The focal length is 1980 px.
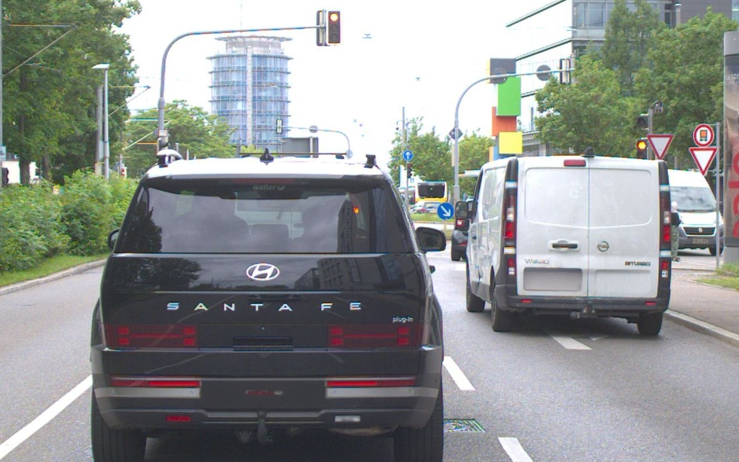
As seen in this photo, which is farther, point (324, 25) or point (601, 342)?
point (324, 25)

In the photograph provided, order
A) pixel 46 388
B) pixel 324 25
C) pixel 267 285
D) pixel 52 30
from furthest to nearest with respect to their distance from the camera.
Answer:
pixel 52 30 > pixel 324 25 > pixel 46 388 > pixel 267 285

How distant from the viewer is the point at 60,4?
68.2 m

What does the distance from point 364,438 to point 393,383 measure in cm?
31

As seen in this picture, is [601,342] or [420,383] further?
[601,342]

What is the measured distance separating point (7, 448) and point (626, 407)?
4.81 m

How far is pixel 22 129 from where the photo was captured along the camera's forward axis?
7564cm

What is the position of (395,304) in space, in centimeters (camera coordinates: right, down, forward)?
(12, 35, 957)

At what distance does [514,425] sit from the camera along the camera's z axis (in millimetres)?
13129

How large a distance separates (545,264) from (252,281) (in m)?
11.8

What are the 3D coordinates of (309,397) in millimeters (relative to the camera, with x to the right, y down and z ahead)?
(-292, 800, 9572)

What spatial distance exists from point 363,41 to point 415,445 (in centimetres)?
4398

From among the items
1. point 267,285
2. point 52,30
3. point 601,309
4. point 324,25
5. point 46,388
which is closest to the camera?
point 267,285

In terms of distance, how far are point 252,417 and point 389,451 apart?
926mm

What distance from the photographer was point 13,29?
66484mm

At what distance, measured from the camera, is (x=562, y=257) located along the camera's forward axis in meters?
20.7

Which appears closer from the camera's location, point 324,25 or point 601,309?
point 601,309

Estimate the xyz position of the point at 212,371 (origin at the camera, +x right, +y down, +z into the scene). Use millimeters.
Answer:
(-760, 678, 9574)

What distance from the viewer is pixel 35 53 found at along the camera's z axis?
69223 mm

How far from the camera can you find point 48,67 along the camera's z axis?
6895 centimetres

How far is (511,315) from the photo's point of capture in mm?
21644

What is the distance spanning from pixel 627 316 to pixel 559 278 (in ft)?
2.73

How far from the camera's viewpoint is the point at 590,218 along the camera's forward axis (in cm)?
2074
